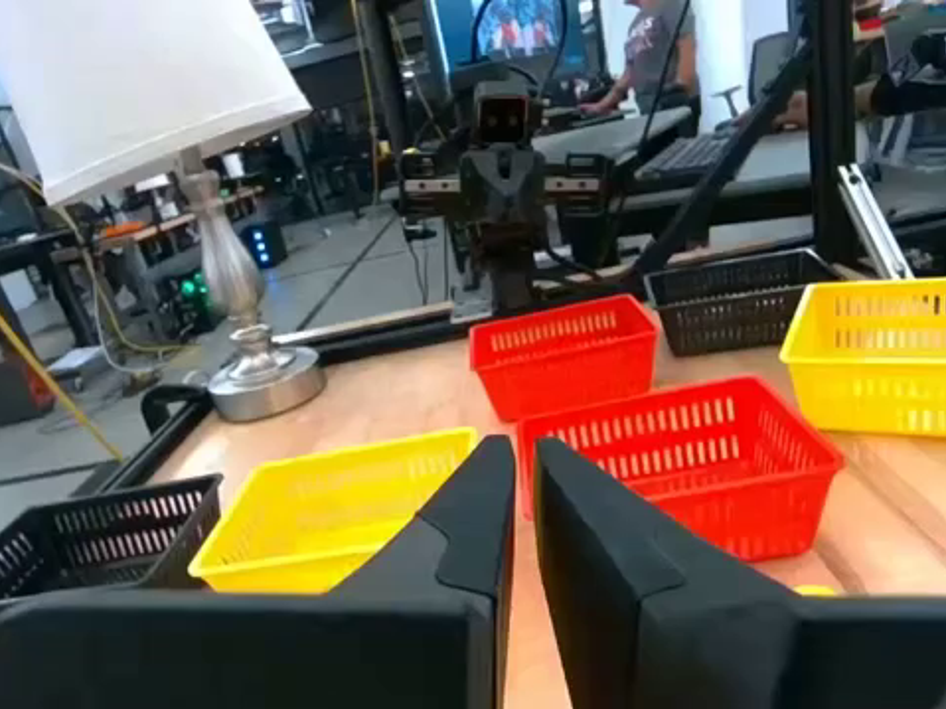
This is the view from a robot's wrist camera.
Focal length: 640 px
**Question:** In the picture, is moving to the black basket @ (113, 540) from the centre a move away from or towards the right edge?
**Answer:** away from

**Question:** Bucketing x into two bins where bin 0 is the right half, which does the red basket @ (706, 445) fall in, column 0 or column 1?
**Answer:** column 0

